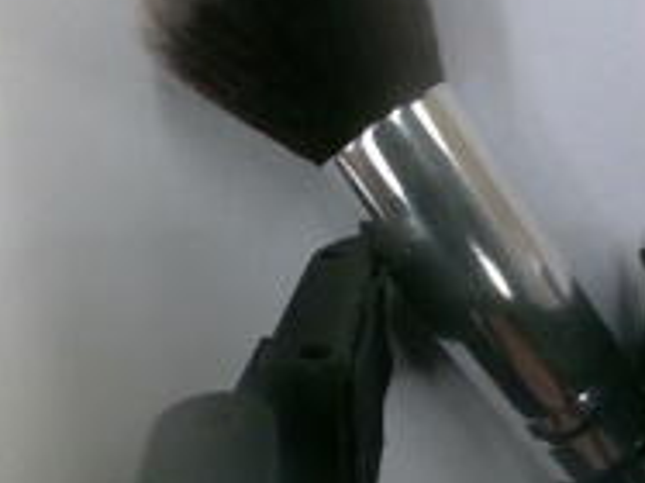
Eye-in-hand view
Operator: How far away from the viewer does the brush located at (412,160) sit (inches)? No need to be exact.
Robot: 3 in.
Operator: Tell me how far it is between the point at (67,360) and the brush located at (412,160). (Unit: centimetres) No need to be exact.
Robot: 7 cm.
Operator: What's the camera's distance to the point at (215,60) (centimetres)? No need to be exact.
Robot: 9 cm.
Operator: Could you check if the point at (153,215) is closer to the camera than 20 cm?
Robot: Yes.
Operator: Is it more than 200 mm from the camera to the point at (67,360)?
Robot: No.
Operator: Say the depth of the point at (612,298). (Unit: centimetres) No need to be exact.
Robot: 10 cm.
